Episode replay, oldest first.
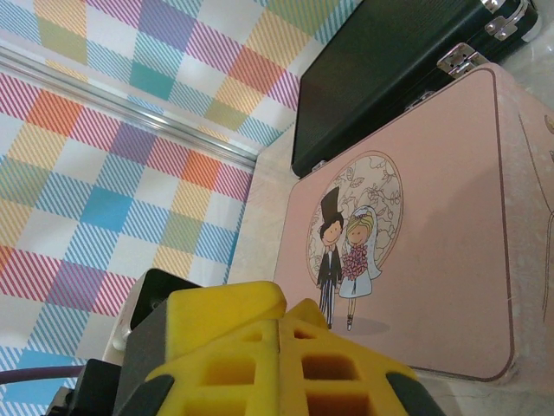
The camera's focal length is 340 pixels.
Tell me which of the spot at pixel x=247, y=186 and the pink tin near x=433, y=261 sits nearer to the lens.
The pink tin near x=433, y=261.
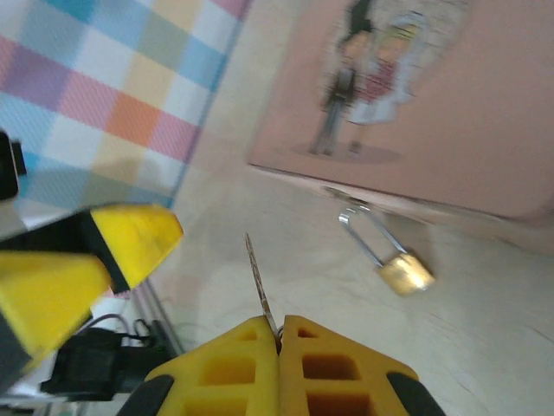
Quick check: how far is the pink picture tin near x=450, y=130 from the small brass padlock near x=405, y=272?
Roughly 10.8 centimeters.
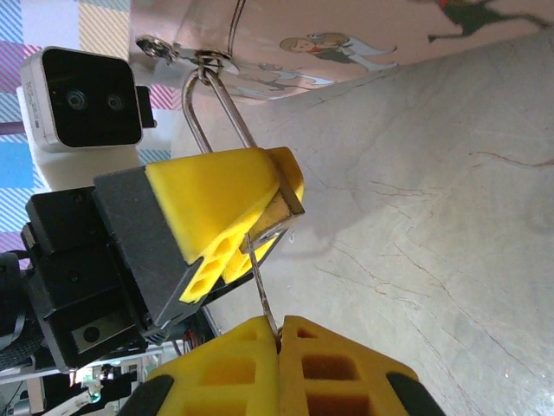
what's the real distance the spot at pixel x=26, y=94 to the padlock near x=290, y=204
Roughly 12.4 centimeters.
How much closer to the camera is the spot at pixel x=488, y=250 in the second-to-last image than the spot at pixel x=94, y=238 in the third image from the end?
52.8 centimeters.
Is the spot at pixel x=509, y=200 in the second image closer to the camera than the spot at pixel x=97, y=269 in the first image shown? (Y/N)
Y.
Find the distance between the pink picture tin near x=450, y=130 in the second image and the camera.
Roughly 15.7 centimeters.
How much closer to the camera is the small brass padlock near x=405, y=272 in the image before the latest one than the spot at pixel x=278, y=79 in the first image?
41.9 centimeters.
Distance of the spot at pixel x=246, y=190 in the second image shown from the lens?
Roughly 47.5 centimeters.
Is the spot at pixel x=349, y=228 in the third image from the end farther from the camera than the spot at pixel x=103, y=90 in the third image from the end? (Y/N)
N.
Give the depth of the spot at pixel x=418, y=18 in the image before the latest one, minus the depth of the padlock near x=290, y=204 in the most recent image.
8.1 centimeters.
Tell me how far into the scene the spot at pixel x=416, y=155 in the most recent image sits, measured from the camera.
Roughly 13.9 centimeters.
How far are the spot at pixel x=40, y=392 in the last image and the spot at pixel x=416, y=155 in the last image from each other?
Roughly 110.2 centimeters.
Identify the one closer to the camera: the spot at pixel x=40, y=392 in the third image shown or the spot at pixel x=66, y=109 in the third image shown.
The spot at pixel x=66, y=109 in the third image shown.
